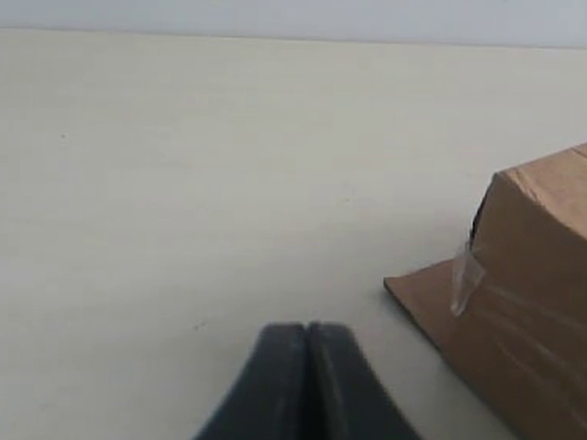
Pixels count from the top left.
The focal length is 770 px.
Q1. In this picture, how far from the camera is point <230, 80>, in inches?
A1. 23.5 in

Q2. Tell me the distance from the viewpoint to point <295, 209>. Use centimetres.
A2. 46.3 cm

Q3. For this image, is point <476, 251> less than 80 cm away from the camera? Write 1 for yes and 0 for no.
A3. 1

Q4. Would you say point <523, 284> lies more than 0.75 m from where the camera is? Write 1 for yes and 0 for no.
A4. 0

